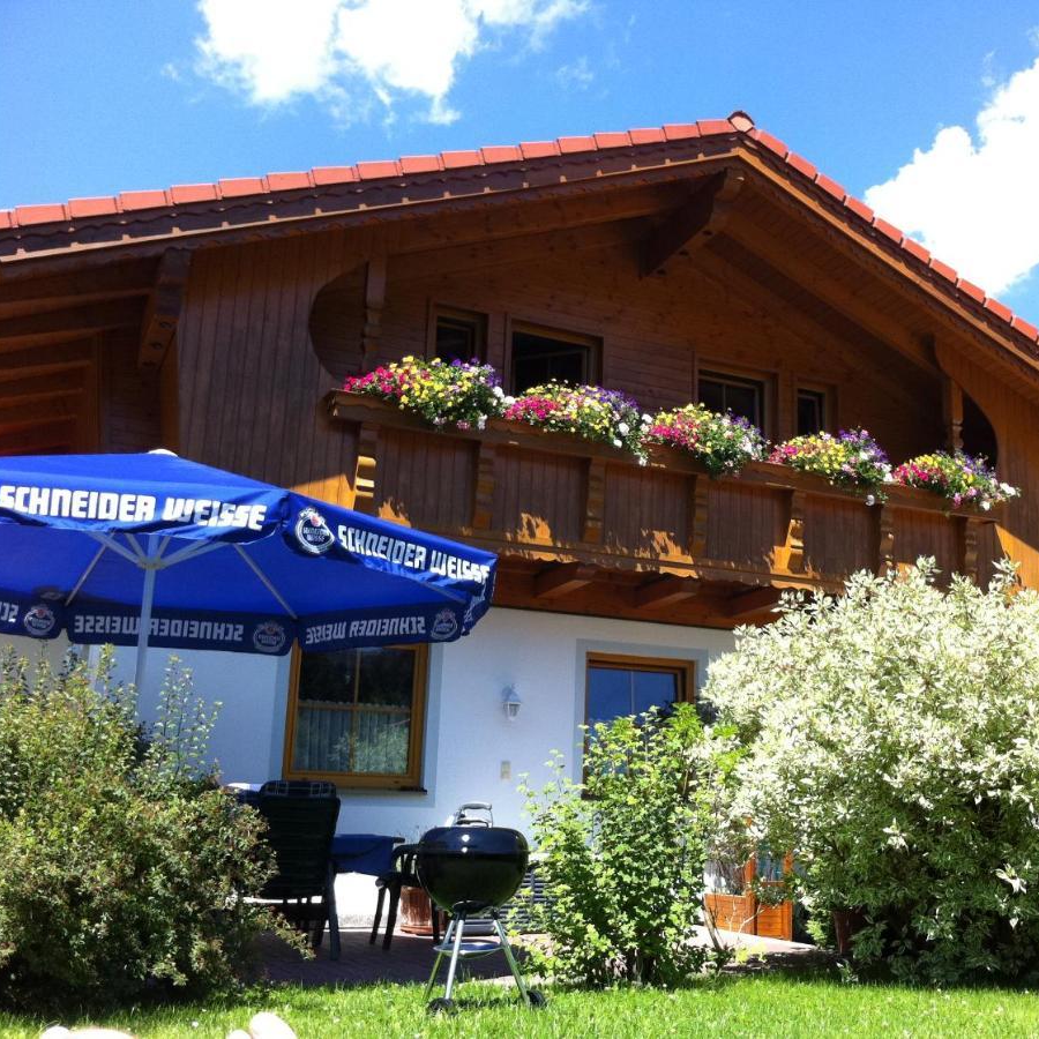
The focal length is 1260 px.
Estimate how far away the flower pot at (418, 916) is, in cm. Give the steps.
Edges: (415, 887), (415, 936)
Actual size ~ 35.8 cm
Apparent size = 936 - 887 = 49 px
Distance from the camera = focal length * actual size / apparent size = 1260 * 35.8 / 49 = 920.6 cm
